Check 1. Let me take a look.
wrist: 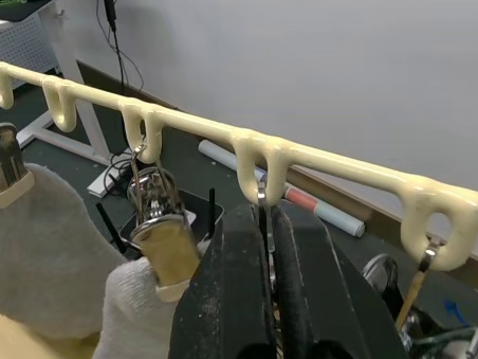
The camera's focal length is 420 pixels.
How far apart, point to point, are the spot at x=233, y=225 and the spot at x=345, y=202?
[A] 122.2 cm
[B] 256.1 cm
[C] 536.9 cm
A
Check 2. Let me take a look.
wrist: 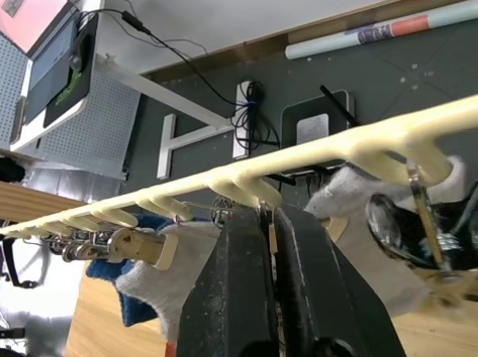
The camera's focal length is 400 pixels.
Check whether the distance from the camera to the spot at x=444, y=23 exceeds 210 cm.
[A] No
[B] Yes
A
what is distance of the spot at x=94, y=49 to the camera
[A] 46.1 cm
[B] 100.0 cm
B
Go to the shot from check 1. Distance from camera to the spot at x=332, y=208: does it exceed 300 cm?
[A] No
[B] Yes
A
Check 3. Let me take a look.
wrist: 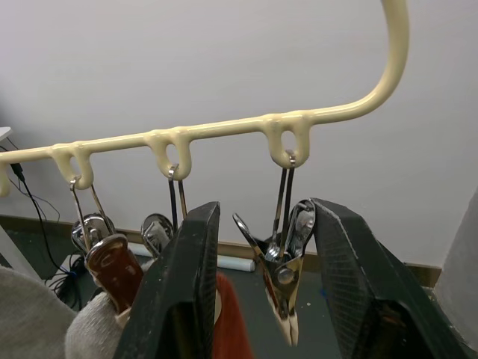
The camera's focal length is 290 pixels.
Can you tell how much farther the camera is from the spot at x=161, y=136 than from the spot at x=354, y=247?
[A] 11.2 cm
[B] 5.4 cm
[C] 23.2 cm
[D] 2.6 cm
B
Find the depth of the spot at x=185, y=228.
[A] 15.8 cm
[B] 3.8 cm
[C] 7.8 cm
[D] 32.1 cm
C
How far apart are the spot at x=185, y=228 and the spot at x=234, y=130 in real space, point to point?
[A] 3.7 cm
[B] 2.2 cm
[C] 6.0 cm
C
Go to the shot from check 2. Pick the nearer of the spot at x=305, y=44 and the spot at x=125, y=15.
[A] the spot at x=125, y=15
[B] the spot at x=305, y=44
A
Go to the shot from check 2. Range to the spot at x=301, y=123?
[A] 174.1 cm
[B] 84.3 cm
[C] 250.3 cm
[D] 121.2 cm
D
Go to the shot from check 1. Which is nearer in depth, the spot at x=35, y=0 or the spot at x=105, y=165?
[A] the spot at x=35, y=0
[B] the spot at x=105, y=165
A
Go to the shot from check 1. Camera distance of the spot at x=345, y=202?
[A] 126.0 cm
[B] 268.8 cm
A
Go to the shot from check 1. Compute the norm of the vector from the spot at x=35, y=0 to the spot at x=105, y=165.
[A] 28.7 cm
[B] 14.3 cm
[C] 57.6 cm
C
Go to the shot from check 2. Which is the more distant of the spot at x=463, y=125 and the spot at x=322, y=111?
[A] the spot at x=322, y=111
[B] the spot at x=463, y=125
A
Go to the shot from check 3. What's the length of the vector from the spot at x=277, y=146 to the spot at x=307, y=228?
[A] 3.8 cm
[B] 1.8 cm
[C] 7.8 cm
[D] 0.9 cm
A
